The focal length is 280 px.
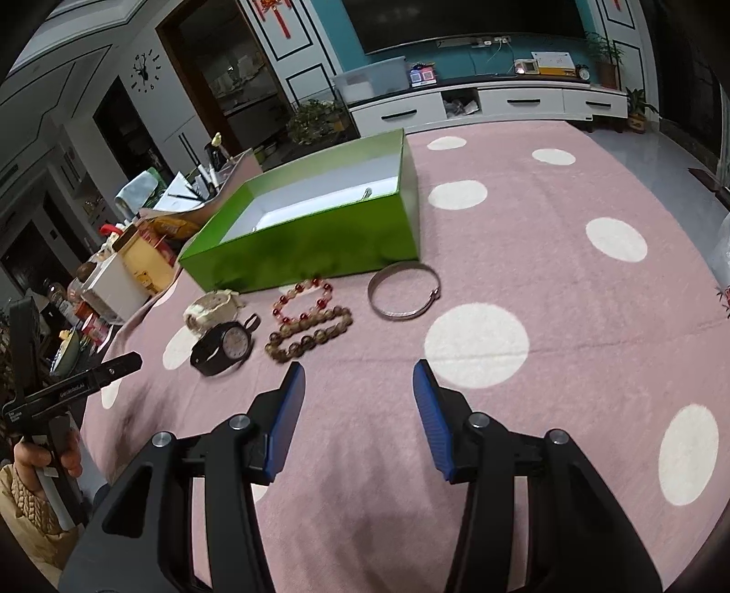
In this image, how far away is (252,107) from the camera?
8.961 ft

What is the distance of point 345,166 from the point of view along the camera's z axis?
383 millimetres

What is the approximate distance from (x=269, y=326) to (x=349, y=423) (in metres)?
0.134

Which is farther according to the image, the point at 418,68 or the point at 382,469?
the point at 418,68

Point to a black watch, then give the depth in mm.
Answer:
(224, 347), 222 mm

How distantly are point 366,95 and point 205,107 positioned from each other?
166.5 centimetres

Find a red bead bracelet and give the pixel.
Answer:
(304,299)

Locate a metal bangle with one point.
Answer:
[404,292]

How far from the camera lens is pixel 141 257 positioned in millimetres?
386

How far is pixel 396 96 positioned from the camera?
141.6cm

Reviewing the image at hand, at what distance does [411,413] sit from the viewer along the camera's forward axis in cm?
16.1

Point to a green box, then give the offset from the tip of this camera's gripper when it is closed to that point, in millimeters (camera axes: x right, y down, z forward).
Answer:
[315, 247], offset (-42, -81, 119)

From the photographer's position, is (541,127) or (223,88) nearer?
(541,127)

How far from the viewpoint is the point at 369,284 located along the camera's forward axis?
0.789ft

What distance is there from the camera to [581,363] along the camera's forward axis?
135 millimetres

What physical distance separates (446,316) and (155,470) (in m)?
0.195

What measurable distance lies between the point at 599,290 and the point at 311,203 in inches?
15.65

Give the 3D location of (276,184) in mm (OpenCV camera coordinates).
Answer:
(-138, -181, 417)

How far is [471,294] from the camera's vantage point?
8.12 inches

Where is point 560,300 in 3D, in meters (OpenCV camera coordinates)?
(0.148, 0.003, 0.171)

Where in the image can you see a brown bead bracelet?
(310,335)

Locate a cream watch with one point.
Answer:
(212, 308)
